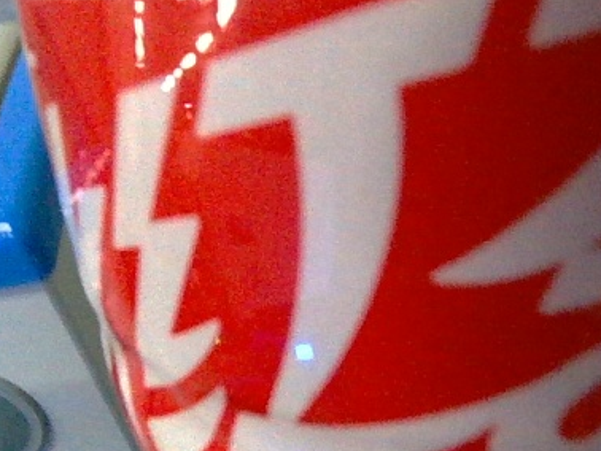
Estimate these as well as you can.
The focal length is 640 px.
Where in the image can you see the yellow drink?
I can't tell, because I don't see any yellow drink.
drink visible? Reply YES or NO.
YES
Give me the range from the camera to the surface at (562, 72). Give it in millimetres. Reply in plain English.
The surface at (562, 72) sits about 46 mm away.
